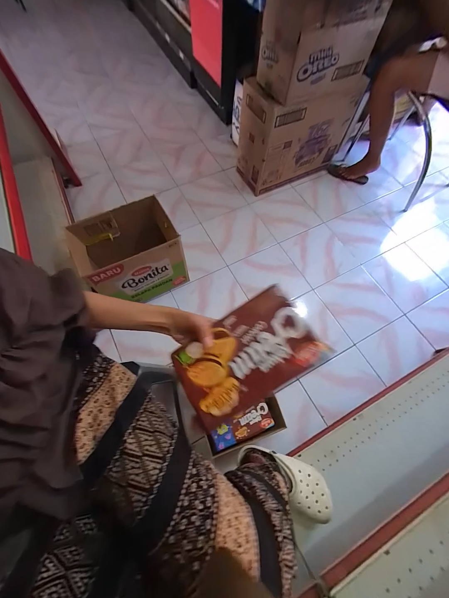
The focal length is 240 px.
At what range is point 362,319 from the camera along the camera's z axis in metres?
1.041

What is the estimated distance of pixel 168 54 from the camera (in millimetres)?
1507

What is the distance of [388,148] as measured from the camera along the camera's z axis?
1.469 m

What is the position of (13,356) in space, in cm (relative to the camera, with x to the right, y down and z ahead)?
(-20.1, 5.5, 22.5)

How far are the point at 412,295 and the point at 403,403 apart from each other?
1.877ft

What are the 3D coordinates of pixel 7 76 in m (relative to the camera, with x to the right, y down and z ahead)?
(-0.773, -0.794, 0.842)

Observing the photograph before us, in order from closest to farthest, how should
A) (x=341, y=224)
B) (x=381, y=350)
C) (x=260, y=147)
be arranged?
(x=381, y=350) → (x=260, y=147) → (x=341, y=224)

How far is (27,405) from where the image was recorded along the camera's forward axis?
0.229 meters

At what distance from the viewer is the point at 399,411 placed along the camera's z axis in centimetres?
73.9

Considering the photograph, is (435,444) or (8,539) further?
(435,444)

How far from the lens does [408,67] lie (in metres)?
1.020

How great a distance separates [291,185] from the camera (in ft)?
4.415

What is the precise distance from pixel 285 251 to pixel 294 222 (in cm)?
18.8

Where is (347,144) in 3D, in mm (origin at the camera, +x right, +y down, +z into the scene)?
(697, -879, 1342)

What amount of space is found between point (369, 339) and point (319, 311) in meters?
0.231

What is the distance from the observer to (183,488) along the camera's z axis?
0.951 feet

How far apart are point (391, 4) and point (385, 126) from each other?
0.481 m

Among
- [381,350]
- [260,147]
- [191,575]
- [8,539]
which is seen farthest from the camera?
[260,147]

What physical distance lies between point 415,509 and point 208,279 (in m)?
0.927

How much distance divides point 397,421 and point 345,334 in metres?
0.369

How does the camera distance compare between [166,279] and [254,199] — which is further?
[254,199]

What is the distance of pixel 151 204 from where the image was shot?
0.825m
